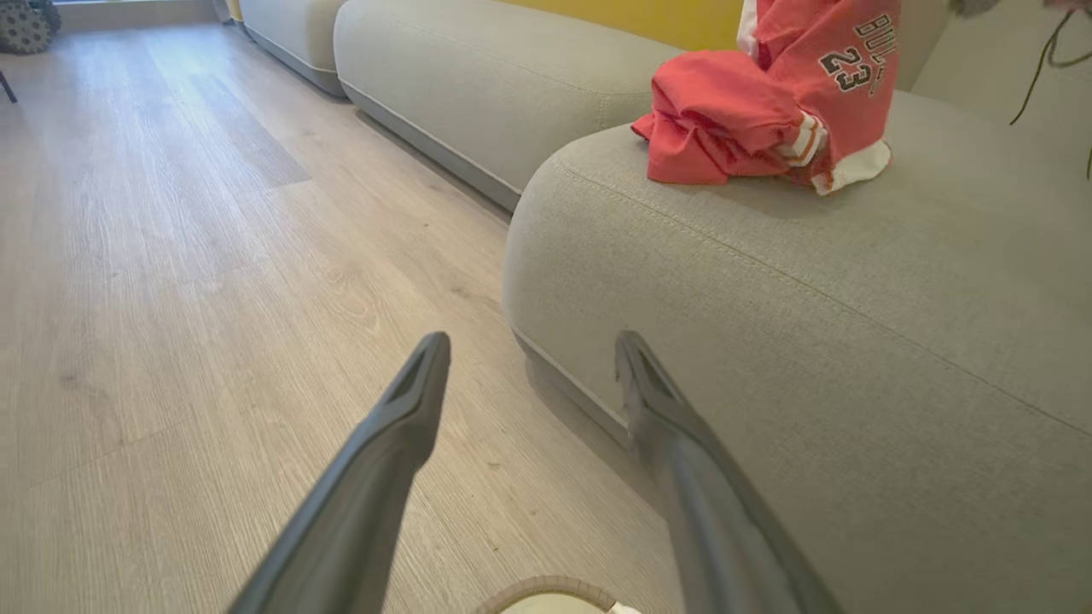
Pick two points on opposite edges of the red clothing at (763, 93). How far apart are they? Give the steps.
True span ≈ 19.0 cm
Opposite edges: (651, 89), (892, 98)
Apparent span = √((892 - 651)² + (98 - 89)²) = 241 px
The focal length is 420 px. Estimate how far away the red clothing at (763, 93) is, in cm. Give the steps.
Depth = focal length · true span / apparent span = 420 · 19.0 / 241 = 33.1 cm
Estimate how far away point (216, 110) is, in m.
1.35
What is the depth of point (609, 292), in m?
0.40
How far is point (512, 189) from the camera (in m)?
0.87
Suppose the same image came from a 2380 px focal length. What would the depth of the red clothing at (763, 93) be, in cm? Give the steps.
Depth = focal length · true span / apparent span = 2380 · 19.0 / 241 = 187.6 cm
